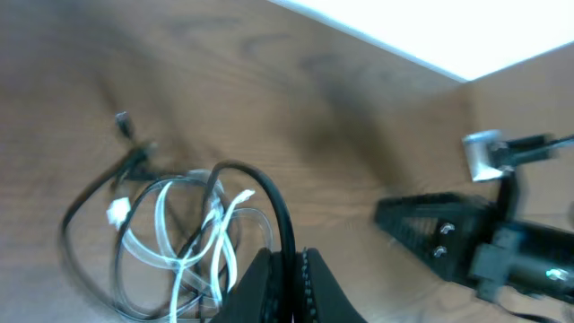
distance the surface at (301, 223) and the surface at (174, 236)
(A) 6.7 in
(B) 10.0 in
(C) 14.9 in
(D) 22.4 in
A
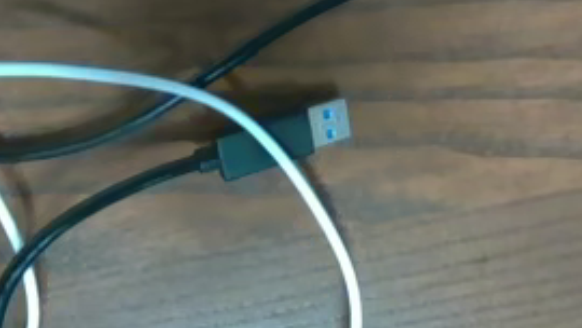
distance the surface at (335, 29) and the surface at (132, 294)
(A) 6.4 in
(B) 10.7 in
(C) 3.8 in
C
